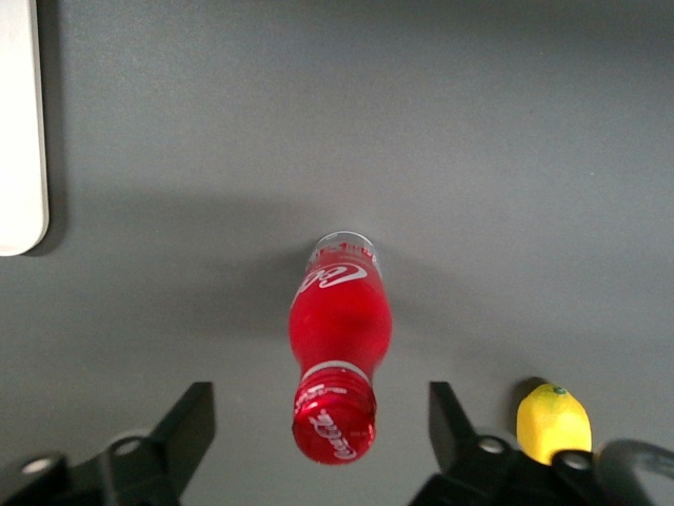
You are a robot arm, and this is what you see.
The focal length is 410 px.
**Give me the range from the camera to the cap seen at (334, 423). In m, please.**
Somewhere near 0.125 metres.

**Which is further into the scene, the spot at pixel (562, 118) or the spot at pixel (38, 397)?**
The spot at pixel (38, 397) is the more distant one.

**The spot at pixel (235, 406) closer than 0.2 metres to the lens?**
No

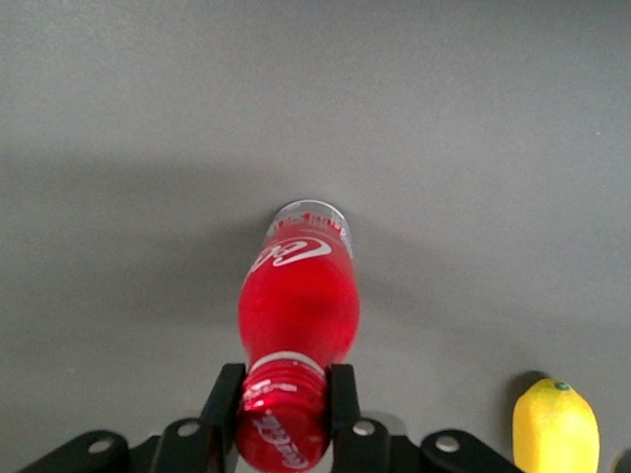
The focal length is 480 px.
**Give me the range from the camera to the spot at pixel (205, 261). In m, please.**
Somewhere near 0.312 metres.

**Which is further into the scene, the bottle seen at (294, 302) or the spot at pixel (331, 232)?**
The spot at pixel (331, 232) is the more distant one.

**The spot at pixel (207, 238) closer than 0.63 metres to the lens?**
Yes

